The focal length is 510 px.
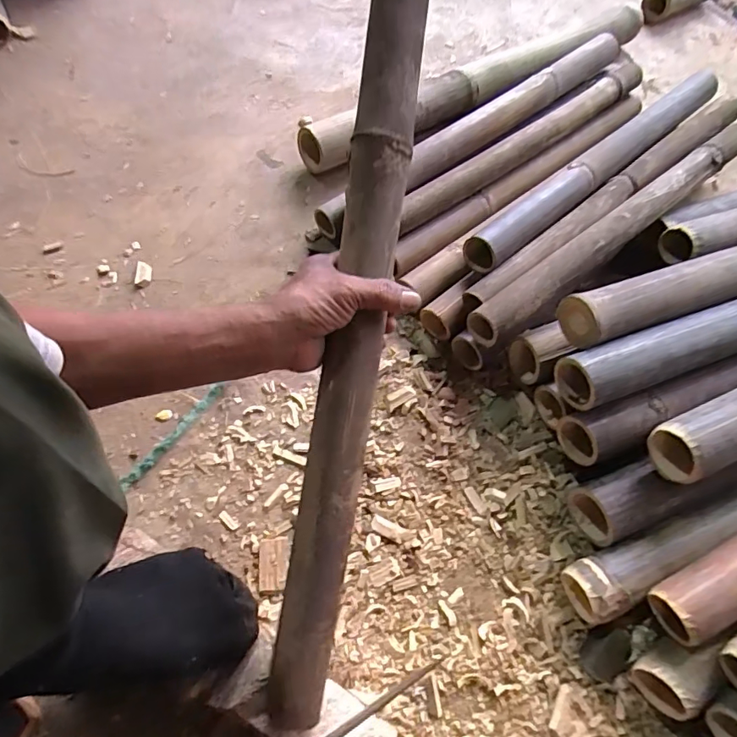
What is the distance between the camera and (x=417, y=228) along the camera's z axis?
737 mm

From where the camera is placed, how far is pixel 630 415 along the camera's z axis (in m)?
0.579

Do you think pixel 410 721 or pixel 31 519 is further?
pixel 410 721

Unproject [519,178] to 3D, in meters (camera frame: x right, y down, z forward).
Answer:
(0.246, -0.310, 0.829)

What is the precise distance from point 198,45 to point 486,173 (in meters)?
0.680

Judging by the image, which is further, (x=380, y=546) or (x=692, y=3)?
(x=692, y=3)

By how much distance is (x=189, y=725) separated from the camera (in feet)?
1.599

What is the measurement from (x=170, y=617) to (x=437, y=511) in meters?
0.308

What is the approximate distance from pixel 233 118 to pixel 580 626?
93.6cm

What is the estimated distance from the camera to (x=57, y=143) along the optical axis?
82.8 cm

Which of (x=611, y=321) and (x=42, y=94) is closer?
(x=611, y=321)

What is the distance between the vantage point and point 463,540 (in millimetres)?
596

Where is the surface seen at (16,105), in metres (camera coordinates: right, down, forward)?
(-0.620, -0.463, 0.857)

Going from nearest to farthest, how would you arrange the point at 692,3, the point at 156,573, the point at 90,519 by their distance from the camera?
1. the point at 90,519
2. the point at 156,573
3. the point at 692,3

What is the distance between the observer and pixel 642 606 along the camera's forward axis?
1.796 feet

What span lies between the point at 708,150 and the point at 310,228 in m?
0.633

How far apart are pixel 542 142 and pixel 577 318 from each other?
15.88 inches

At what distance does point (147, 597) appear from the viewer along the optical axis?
0.452 metres

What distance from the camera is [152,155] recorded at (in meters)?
0.821

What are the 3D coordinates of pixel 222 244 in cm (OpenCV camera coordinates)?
(-21.9, -18.7, 74.8)

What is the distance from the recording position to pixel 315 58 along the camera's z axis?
3.322 ft

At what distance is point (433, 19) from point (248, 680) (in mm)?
1269

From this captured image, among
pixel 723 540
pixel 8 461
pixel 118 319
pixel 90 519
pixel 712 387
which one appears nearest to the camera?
pixel 8 461
